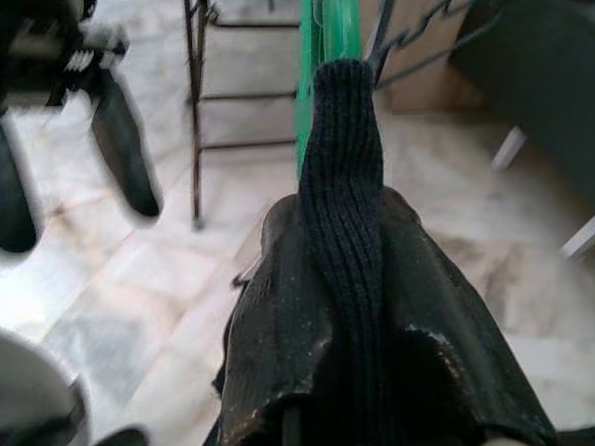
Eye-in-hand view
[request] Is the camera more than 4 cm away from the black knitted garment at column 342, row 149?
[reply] Yes
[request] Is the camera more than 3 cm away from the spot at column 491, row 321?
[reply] Yes
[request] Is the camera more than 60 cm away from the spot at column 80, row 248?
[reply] Yes
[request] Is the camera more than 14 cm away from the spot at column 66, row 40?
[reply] Yes
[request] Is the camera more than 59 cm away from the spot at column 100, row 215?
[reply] Yes
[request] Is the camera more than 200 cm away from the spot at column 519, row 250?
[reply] No
